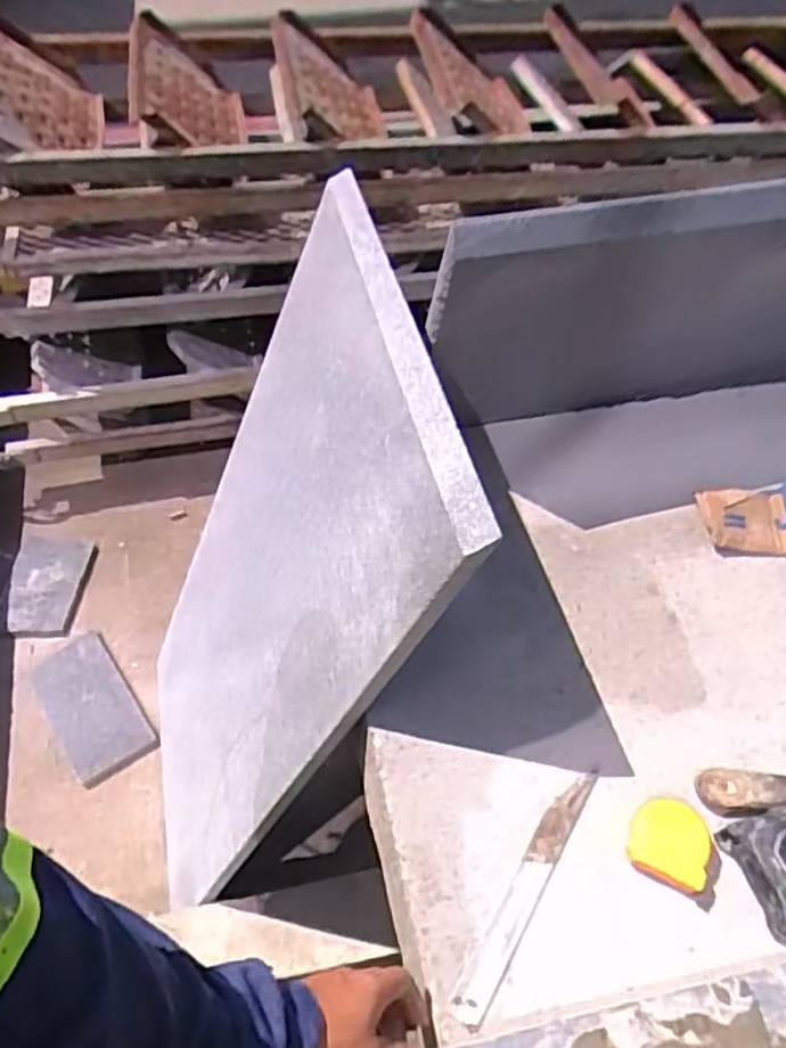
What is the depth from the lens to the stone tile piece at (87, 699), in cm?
139.7
